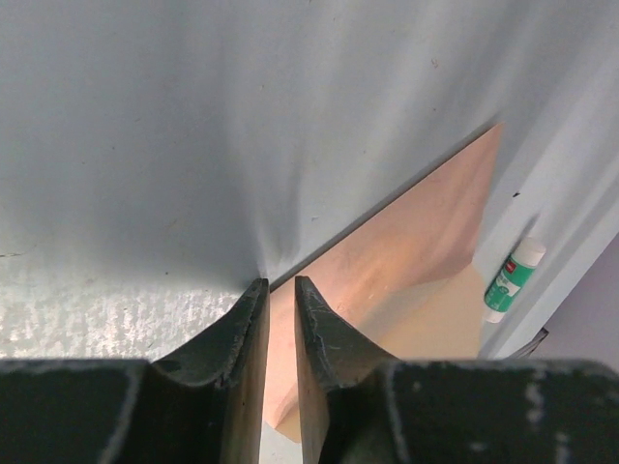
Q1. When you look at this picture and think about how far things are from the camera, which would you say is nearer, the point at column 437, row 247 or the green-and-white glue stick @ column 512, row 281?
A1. point at column 437, row 247

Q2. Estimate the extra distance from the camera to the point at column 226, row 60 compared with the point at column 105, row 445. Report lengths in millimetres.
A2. 64

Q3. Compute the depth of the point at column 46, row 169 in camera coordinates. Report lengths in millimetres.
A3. 81

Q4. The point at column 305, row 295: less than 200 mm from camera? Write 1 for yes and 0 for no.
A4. 1

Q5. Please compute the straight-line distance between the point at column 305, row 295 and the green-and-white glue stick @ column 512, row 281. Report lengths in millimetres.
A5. 261

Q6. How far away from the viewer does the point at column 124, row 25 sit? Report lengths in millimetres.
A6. 76

